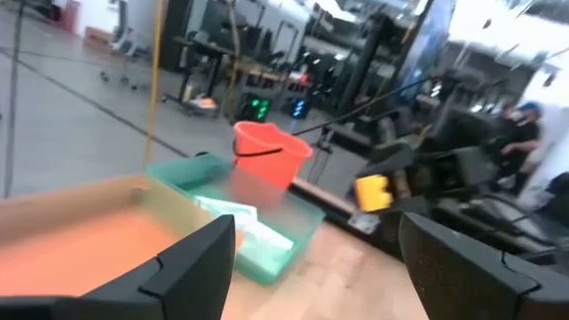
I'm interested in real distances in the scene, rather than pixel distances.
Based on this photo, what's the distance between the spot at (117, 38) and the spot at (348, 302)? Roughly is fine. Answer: approx. 5.5 m
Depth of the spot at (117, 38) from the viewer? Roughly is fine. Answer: approx. 4.9 m
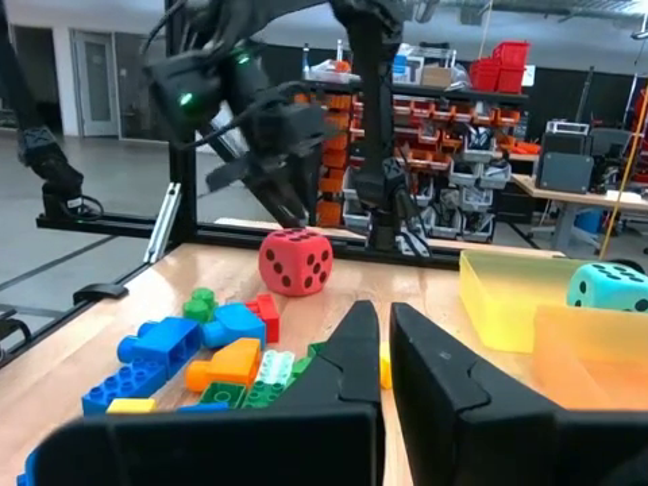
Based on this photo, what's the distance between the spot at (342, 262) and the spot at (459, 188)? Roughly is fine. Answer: approx. 1.7 m
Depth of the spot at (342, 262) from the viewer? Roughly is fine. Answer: approx. 0.8 m
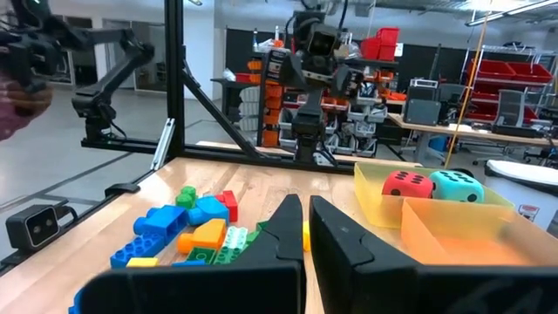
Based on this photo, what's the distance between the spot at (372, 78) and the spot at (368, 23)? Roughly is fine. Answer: approx. 2.5 m
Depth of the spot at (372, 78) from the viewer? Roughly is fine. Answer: approx. 2.1 m
